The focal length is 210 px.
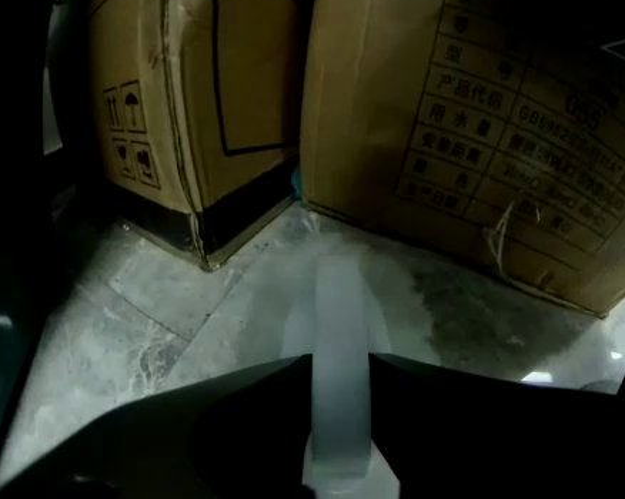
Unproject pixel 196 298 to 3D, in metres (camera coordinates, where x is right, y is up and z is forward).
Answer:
(-0.106, -0.044, 0.183)

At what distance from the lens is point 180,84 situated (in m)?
0.112

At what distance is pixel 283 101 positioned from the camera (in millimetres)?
214

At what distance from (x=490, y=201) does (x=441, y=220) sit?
0.191ft

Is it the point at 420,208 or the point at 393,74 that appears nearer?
the point at 393,74

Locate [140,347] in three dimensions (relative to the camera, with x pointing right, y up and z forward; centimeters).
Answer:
(-14.1, -7.8, 14.4)

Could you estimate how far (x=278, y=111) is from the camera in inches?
8.51

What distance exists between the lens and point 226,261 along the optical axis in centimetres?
22.0

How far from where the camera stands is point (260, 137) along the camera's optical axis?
20.9 cm

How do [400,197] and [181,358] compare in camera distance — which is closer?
[181,358]

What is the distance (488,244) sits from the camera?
20.9 centimetres

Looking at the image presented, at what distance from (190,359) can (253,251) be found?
0.125 m

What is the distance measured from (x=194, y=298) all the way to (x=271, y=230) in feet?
0.396

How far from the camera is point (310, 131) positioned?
236 mm

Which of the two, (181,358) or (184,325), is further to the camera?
(184,325)

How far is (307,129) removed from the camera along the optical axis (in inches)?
9.29

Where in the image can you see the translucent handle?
(338,292)

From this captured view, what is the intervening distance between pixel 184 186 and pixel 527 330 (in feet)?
1.252
